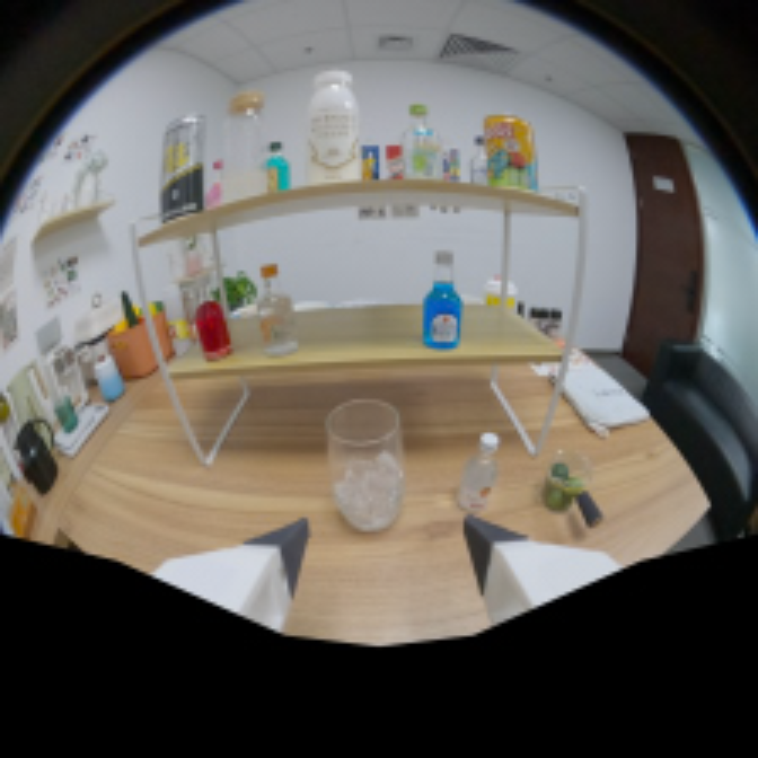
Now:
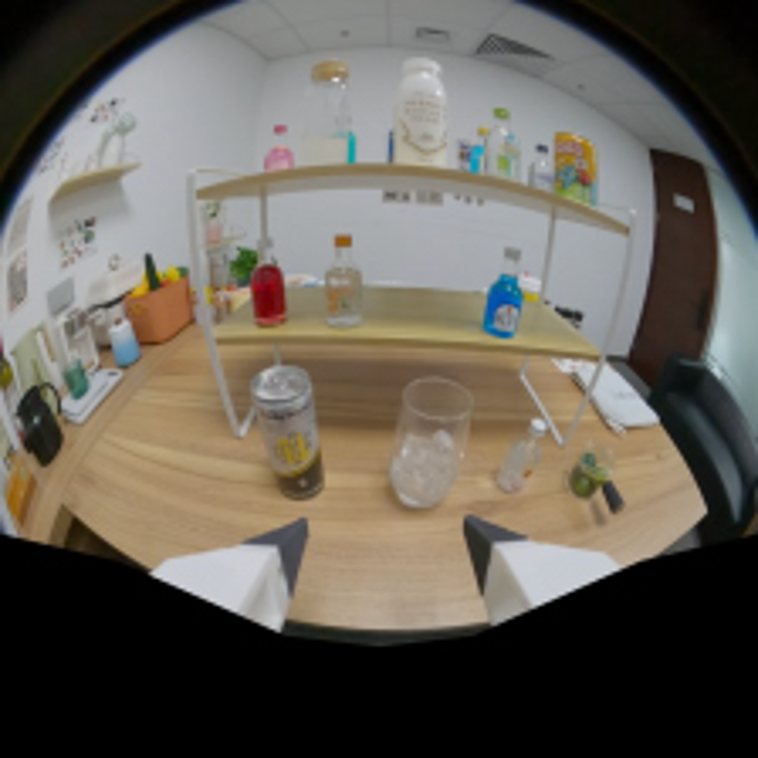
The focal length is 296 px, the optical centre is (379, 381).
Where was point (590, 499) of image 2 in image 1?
[566, 512]
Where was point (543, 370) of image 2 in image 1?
[516, 376]
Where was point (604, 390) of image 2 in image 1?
[583, 390]
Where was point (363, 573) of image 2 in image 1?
[311, 595]
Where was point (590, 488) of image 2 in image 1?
[564, 501]
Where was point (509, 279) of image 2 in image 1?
[443, 286]
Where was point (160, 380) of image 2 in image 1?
[141, 414]
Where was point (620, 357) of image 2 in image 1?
[613, 350]
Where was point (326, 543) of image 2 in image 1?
hidden
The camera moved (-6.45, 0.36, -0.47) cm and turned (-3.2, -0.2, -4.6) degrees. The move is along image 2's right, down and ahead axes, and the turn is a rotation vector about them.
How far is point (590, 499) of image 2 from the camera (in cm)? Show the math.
Same point in image 1: (566, 512)
Lens distortion: too large to triangulate
Depth by eye ≈ 29.3 cm
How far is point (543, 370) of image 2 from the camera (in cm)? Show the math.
Same point in image 1: (516, 376)
Lens distortion: too large to triangulate
Depth by eye ≈ 57.1 cm
